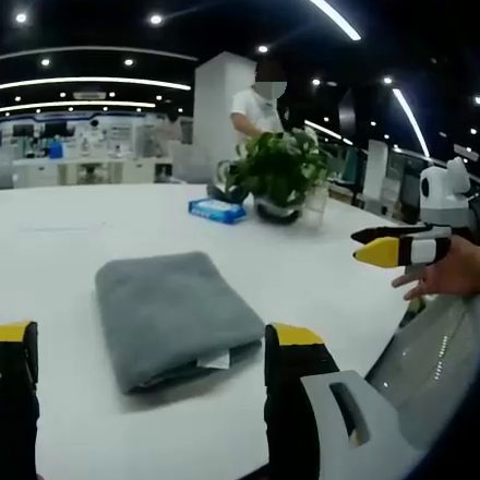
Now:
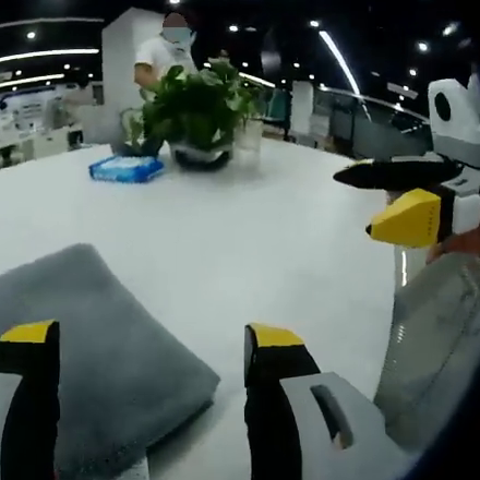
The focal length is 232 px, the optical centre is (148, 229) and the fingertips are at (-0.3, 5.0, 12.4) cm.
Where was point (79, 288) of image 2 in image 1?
[199, 273]
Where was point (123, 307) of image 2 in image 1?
[223, 287]
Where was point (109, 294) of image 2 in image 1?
[216, 280]
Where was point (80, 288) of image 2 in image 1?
[199, 273]
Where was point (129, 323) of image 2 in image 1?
[226, 295]
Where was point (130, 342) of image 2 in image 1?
[226, 302]
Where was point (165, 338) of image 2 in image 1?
[243, 304]
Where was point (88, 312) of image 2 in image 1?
[204, 285]
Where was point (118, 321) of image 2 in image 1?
[220, 293]
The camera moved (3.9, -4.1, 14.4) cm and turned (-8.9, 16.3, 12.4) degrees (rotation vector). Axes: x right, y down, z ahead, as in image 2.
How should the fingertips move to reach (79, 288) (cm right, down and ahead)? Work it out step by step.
In image 1: (199, 273)
Lens distortion: too large to triangulate
Depth: about 17.2 cm
Right of the camera: about -5.5 cm
Down from the camera: about 4.6 cm
From the fingertips = (right, down, depth) - fingertips = (-5.5, 4.6, 17.2) - (-0.3, 5.0, 12.4) = (-5.2, -0.4, 4.8) cm
Is that point where the fingertips would close? no
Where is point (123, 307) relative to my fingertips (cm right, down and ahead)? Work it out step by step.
In image 1: (223, 287)
Lens distortion: small
Without the rotation = (223, 287) rotated by (8.9, -16.3, -12.4) degrees = (160, 239)
Parallax in y = 239 - 307 = -68 px
Pixels from centre = 239 - 229 = 10 px
Depth = (focal length * move down - pixels from centre * move ahead) / parallax = (232 * (-4.1) - 10 * 14.4) / (-68) = (-951.2 - 144) / (-68) = -1095.2 / (-68) = 16.1 cm
Right of the camera: about -1.8 cm
Down from the camera: about 5.6 cm
From the fingertips = (right, down, depth) - fingertips = (-1.8, 5.6, 16.1) - (-0.3, 5.0, 12.4) = (-1.5, 0.6, 3.7) cm
Is that point where the fingertips would close? no
